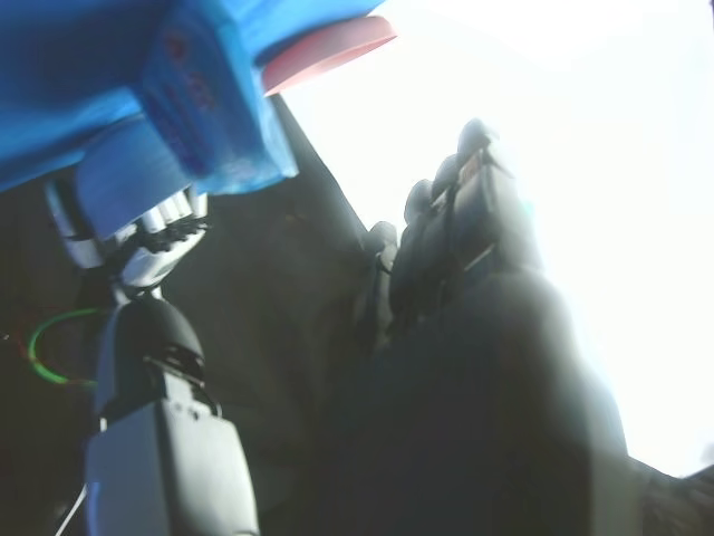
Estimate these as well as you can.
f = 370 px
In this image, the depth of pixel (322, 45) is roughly 29.1 centimeters.
